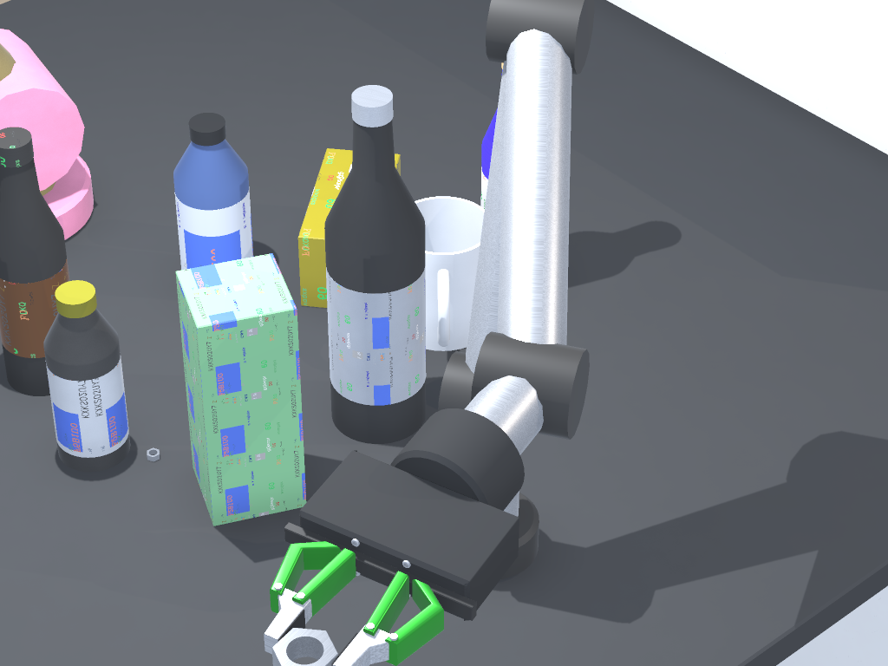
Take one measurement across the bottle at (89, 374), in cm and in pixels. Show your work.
Physical size ≈ 5.5 cm
Edge pixels: (49, 380), (122, 371)
Size in pixels = √((122 - 49)² + (380 - 371)²) = 74 px
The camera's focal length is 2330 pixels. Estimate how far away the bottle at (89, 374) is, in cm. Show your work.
Depth = focal length · physical size / size in pixels = 2330 · 5.5 / 74 = 173.2 cm
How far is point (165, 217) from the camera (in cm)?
208.0
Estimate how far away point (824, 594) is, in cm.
171.0
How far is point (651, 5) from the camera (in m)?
2.327
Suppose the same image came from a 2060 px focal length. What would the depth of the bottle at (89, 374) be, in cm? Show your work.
Depth = focal length · physical size / size in pixels = 2060 · 5.5 / 74 = 153.1 cm
